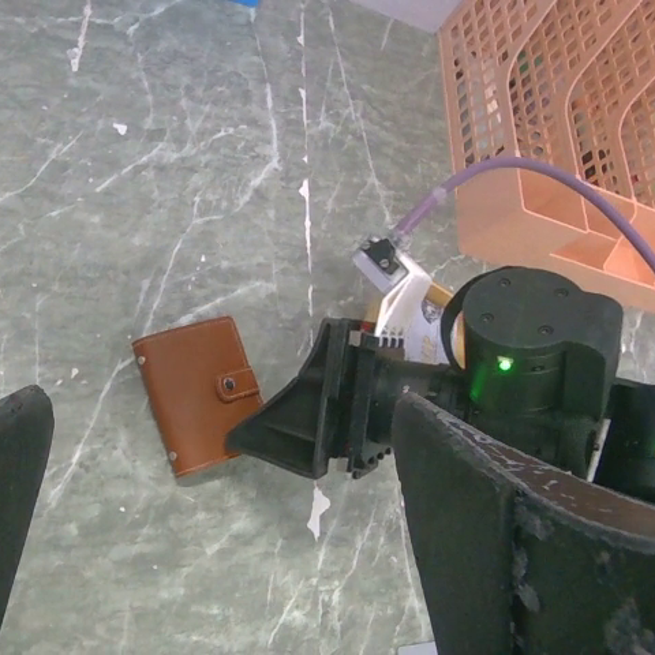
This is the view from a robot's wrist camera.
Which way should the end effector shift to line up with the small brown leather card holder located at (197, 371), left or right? Left for the small brown leather card holder located at (197, 371).
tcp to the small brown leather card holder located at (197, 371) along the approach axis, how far 17.1 centimetres.
